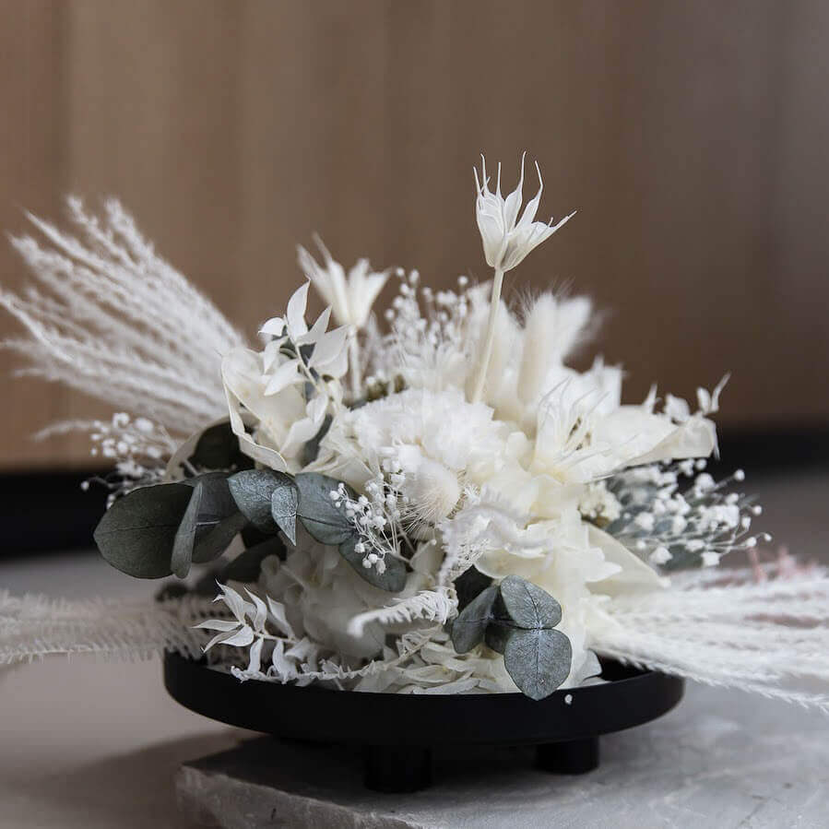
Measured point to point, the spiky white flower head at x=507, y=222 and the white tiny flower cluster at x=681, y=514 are 15.7 centimetres apart.
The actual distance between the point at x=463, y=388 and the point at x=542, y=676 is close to 13.0 centimetres.
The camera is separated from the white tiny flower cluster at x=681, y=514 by 73.3 centimetres.
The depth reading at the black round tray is 65.1 centimetres.
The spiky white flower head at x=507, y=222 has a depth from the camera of 65.4 centimetres.
